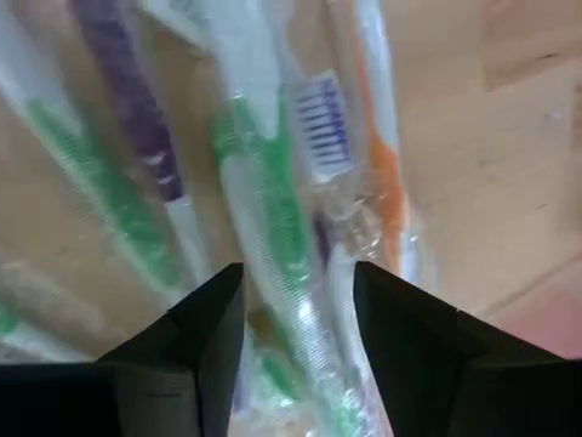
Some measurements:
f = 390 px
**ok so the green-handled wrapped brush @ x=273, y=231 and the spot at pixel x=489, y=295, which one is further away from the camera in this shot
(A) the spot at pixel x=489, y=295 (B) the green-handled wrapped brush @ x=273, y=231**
(A) the spot at pixel x=489, y=295

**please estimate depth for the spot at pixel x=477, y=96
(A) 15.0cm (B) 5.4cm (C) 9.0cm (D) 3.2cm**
(A) 15.0cm

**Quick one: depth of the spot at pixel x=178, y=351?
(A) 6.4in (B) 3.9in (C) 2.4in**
(C) 2.4in

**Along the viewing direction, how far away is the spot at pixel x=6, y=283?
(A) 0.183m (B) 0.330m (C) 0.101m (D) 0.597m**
(C) 0.101m

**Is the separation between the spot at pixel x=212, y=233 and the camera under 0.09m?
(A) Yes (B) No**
(B) No

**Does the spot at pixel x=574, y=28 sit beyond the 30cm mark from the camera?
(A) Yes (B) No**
(B) No

